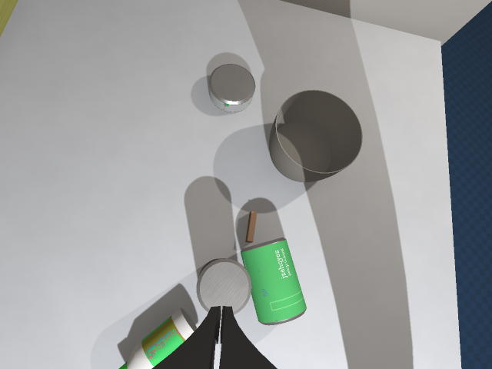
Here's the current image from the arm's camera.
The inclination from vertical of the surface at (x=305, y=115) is 12°.
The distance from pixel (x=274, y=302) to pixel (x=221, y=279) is 0.10 meters.
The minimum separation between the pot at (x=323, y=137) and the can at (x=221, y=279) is 0.17 meters.
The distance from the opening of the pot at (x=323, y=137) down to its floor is 0.09 meters.
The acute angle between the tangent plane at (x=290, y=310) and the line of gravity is 84°.
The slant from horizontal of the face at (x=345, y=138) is 84°.
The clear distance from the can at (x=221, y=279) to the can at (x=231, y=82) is 0.26 meters.
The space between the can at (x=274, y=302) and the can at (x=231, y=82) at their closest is 0.24 meters.
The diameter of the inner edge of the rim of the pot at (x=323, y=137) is 0.14 meters.
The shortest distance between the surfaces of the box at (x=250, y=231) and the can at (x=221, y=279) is 0.04 meters.
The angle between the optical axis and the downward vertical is 17°.
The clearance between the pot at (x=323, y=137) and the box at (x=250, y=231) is 0.08 meters.
